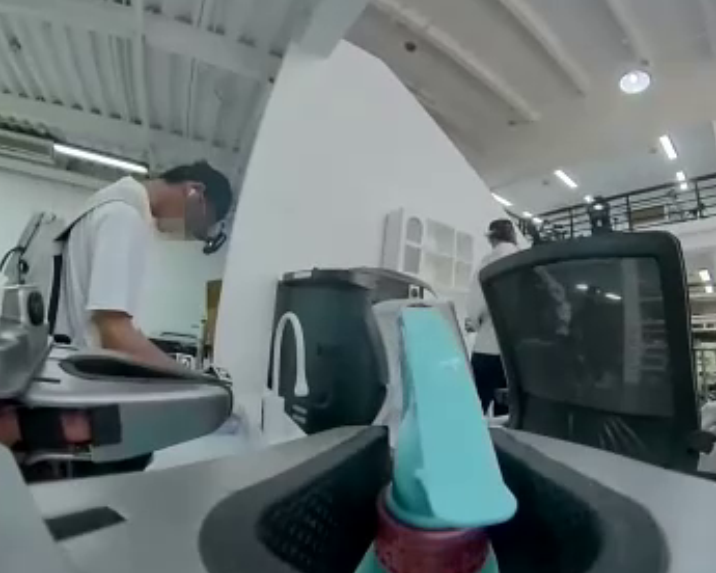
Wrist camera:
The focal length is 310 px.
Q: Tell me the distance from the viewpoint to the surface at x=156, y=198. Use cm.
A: 83.6 cm
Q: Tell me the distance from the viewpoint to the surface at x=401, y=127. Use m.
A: 3.069 m
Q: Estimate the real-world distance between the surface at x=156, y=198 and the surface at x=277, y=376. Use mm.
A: 594 mm
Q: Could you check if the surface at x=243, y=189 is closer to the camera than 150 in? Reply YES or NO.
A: YES
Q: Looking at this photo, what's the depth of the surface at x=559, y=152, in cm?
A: 499.3 cm
